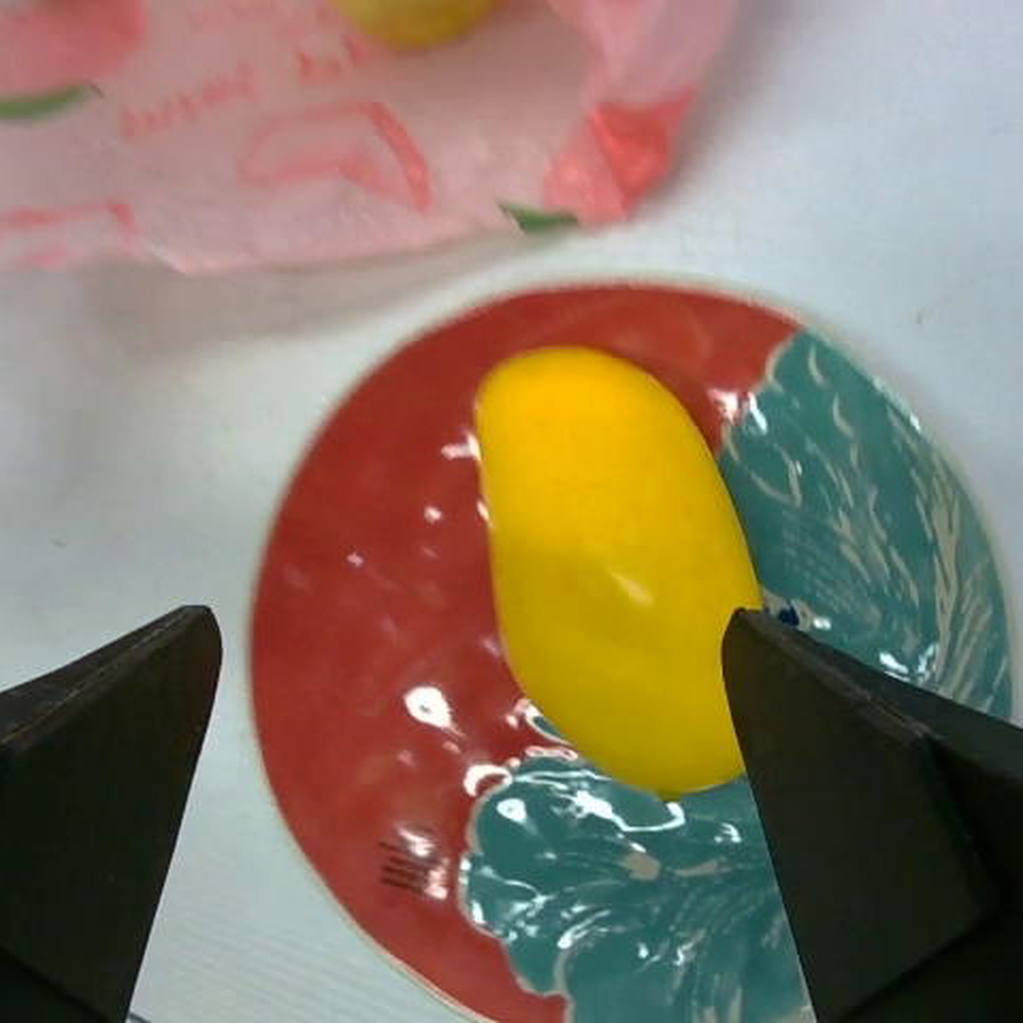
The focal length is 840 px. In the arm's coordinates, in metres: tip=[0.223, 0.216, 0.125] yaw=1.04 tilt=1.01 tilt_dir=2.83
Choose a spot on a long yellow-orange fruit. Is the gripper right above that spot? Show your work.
Long yellow-orange fruit: pixel (616, 565)
Going straight down, the gripper lands at: (537, 609)
Gap right in the image ≈ 0.020 m
Gap up in the image ≈ 0.011 m
Image right, in the arm's axes = (cos(yaw), sin(yaw)) = (cos(1.04), sin(1.04)) = (0.506, 0.862)
Image up, in the arm's axes = (-sin(yaw), cos(yaw)) = (-0.862, 0.506)
Move = gap right × image right + gap up × image up = 0.020 × (0.506, 0.862) + 0.011 × (-0.862, 0.506) = (0.001, 0.023) m
New position = tip + move = (0.223, 0.216) + (0.001, 0.023) = (0.224, 0.239) m
Length of the move = √(0.001² + 0.023²) = 0.023 m
Lined up (within 0.02 m)? 0.023 ≥ 0.02, so no
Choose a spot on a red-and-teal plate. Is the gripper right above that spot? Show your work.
Red-and-teal plate: pixel (371, 640)
Going straight down, the gripper lands at: (537, 609)
Gap right in the image ≈ -0.062 m
Gap up in the image ≈ -0.010 m
Image right, in the arm's axes = (cos(yaw), sin(yaw)) = (cos(1.04), sin(1.04)) = (0.506, 0.862)
Image up, in the arm's axes = (-sin(yaw), cos(yaw)) = (-0.862, 0.506)
Move = gap right × image right + gap up × image up = -0.062 × (0.506, 0.862) + (-0.010) × (-0.862, 0.506) = (-0.023, -0.059) m
New position = tip + move = (0.223, 0.216) + (-0.023, -0.059) = (0.200, 0.157) m
Length of the move = √((-0.023)² + (-0.059)²) = 0.063 m
Lined up (within 0.02 m)? 0.063 ≥ 0.02, so no
